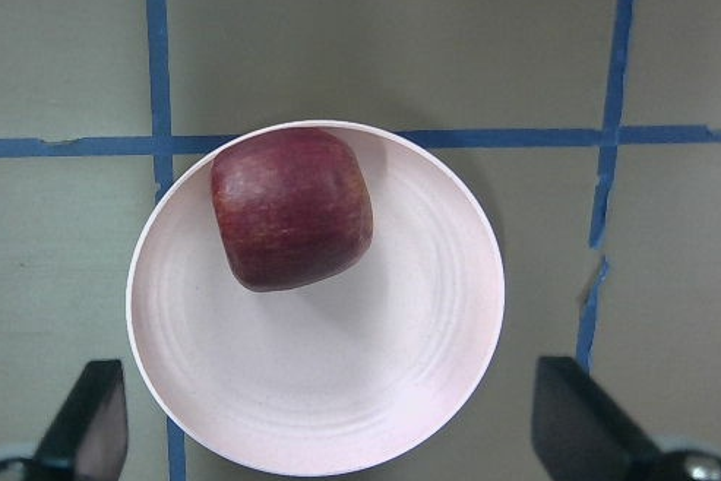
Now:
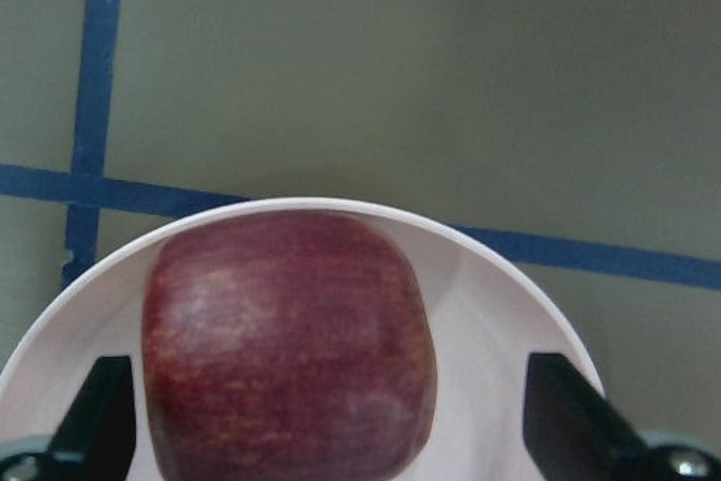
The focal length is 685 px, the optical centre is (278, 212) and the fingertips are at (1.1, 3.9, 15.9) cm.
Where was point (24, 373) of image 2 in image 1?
[144, 254]
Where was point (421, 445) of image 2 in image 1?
[368, 235]
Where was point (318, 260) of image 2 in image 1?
[295, 145]
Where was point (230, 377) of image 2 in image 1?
[259, 204]
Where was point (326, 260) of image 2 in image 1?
[300, 144]
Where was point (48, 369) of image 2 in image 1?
[156, 251]
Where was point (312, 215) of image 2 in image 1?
[292, 127]
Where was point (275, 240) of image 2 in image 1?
[273, 139]
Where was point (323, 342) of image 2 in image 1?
[303, 181]
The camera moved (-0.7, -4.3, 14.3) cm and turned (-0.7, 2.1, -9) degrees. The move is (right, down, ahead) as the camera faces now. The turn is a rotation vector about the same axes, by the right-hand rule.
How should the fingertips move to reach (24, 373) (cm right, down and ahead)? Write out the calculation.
Match in image 1: (144, 254)
Lens distortion: small
Corrected for the turn = (144, 254) rotated by (0.7, -2.1, 9) degrees = (114, 222)
Parallax in y = 222 - 373 = -151 px
Pixels from centre = 222 - 212 = 10 px
Depth = (focal length * move down - pixels from centre * move ahead) / parallax = (685 * (-4.3) - 10 * 14.3) / (-151) = (-2945.5 - 143) / (-151) = -3088.5 / (-151) = 20.5 cm
Right of the camera = (x - centre x) * depth / focal length = (24 - 278) * 20.5 / 685 = -7.6 cm
Down from the camera = (y - centre y) * depth / focal length = (373 - 212) * 20.5 / 685 = 4.8 cm
Offset = (right, down, depth) - fingertips = (-7.6, 4.8, 20.5) - (1.1, 3.9, 15.9) = (-8.7, 0.9, 4.6) cm
Is that point where the fingertips would close? no
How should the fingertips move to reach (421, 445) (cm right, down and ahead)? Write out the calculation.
Match in image 1: (368, 235)
Lens distortion: small
Corrected for the turn = (368, 235) rotated by (0.7, -2.1, 9) degrees = (339, 238)
Parallax in y = 238 - 445 = -207 px
Pixels from centre = 238 - 212 = 26 px
Depth = (focal length * move down - pixels from centre * move ahead) / parallax = (685 * (-4.3) - 26 * 14.3) / (-207) = (-2945.5 - 371.8) / (-207) = -3317.3 / (-207) = 16.0 cm
Right of the camera = (x - centre x) * depth / focal length = (421 - 278) * 16.0 / 685 = 3.3 cm
Down from the camera = (y - centre y) * depth / focal length = (445 - 212) * 16.0 / 685 = 5.4 cm
Offset = (right, down, depth) - fingertips = (3.3, 5.4, 16.0) - (1.1, 3.9, 15.9) = (2.2, 1.5, 0.1) cm
Is that point where the fingertips would close? maybe
